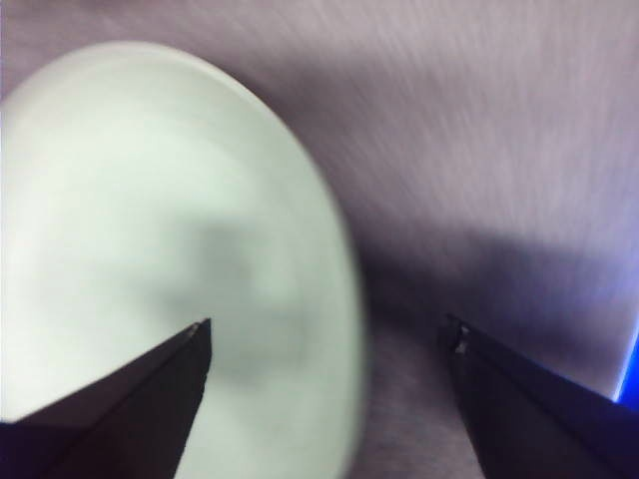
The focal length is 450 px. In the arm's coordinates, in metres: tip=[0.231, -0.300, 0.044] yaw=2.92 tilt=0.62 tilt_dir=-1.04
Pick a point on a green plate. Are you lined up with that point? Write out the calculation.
Green plate: pixel (151, 220)
Where the gripper would land if it went straight down: (326, 331)
Error right in the image ≈ -0.085 m
Error up in the image ≈ 0.039 m
Image right, in the arm's axes = (cos(yaw), sin(yaw)) = (cos(2.92), sin(2.92)) = (-0.976, 0.220)
Image up, in the arm's axes = (-sin(yaw), cos(yaw)) = (-0.220, -0.976)
Move = error right * image right + error up * image up = -0.085 * (-0.976, 0.220) + 0.039 * (-0.220, -0.976) = (0.074, -0.057) m
Goal = tip + move = (0.231, -0.300) + (0.074, -0.057) = (0.305, -0.357) m
Distance to move = sqrt(0.074^2 + (-0.057)^2) = 0.093 m
Lined up (within 0.02 m)? 0.093 >= 0.02, so no
